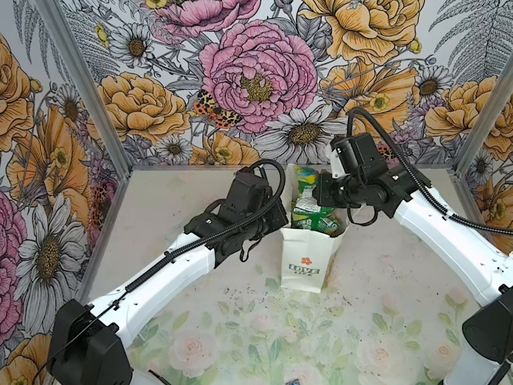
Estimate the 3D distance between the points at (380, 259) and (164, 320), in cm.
60.6
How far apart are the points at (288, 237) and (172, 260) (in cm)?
30.6
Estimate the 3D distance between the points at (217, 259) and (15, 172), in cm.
52.5
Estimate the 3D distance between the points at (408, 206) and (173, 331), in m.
0.66
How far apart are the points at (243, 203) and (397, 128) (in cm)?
75.2
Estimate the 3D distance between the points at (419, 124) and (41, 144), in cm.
107.3
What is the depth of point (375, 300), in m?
0.93
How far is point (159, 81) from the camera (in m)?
1.03
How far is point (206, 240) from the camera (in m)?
0.53
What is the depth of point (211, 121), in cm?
113.1
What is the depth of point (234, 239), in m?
0.58
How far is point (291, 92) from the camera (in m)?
1.05
